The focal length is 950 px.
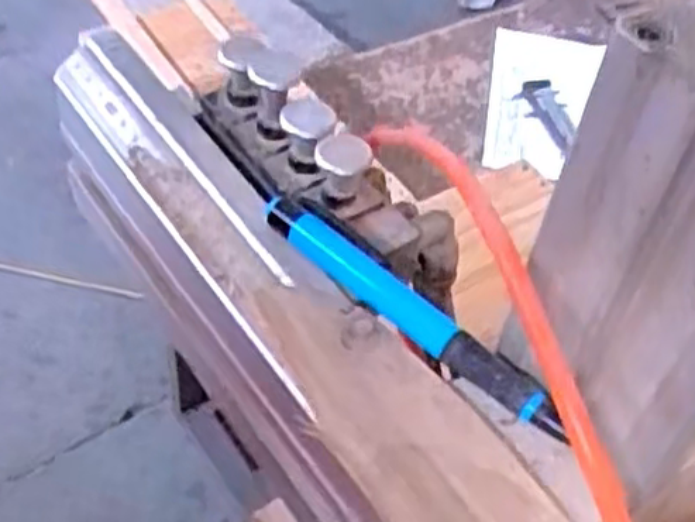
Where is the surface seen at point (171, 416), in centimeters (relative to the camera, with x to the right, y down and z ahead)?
(-28.4, 25.1, 152.7)

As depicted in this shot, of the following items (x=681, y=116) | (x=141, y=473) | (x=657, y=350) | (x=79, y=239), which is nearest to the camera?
(x=681, y=116)

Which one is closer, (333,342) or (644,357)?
(644,357)

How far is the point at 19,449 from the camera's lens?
59.18 inches

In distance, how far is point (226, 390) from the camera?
36.2 cm

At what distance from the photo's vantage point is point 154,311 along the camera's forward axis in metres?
1.657

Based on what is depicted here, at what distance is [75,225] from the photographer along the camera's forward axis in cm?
174.2

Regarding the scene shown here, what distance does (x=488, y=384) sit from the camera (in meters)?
0.286

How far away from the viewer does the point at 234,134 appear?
34.8 centimetres

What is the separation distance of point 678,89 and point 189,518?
54.19 inches

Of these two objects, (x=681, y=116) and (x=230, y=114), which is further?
(x=230, y=114)

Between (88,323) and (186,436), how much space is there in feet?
0.996

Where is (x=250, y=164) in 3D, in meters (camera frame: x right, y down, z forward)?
(-0.035, -0.034, 0.339)

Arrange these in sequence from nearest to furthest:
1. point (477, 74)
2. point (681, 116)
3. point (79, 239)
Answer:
point (681, 116), point (477, 74), point (79, 239)

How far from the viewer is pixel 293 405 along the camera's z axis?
293mm

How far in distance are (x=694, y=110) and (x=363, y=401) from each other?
12.5 centimetres

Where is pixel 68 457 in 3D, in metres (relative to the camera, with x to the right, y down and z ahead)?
(-0.442, 0.311, 1.498)

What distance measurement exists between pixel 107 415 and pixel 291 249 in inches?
51.07

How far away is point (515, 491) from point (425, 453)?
2.7cm

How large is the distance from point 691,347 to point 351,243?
0.369 ft

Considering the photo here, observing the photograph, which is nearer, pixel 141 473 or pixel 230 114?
pixel 230 114

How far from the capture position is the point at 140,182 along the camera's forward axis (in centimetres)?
34.6

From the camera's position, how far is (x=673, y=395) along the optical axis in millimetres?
245
